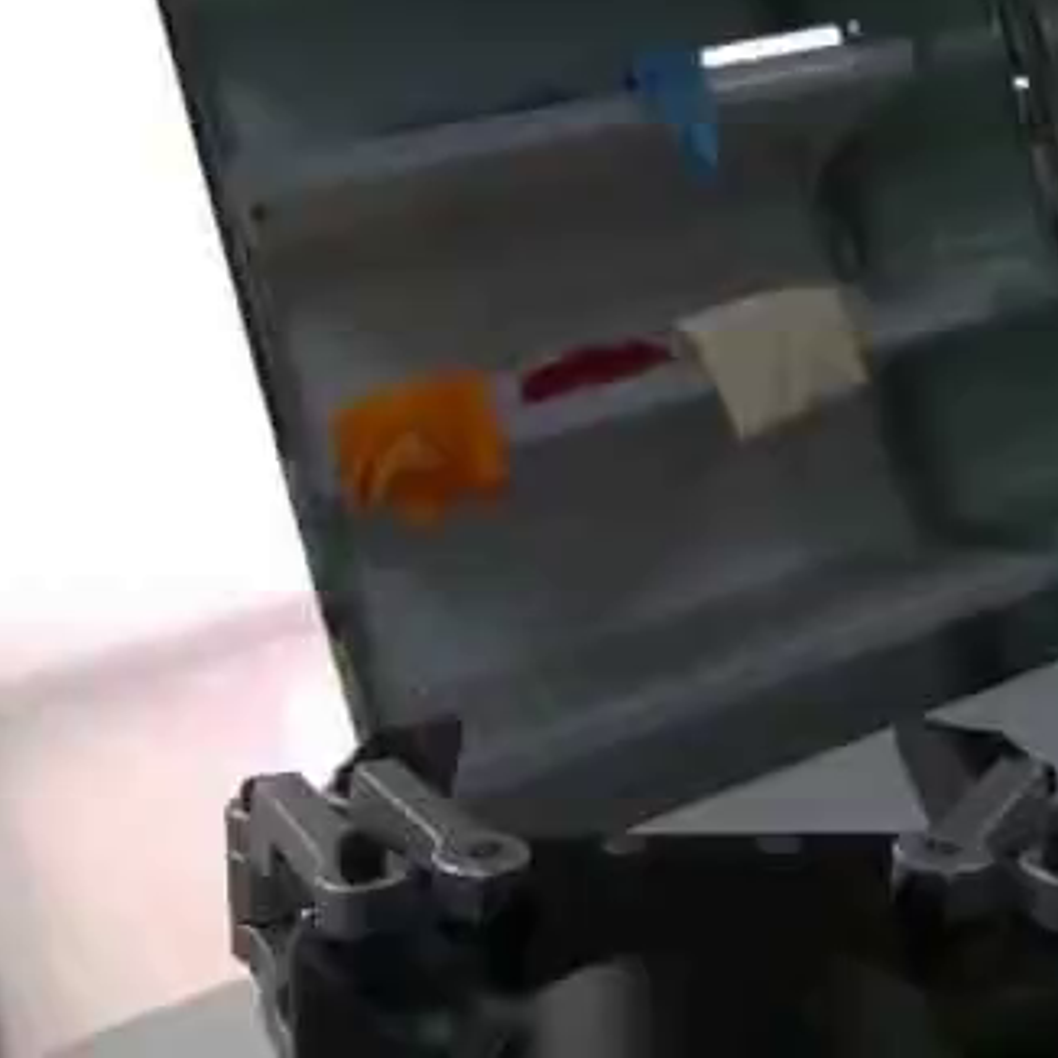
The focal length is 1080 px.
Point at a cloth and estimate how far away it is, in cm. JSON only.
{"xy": [777, 342], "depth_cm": 130.0}
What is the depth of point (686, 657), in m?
1.37
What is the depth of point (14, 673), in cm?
161.4
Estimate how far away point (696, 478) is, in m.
1.65
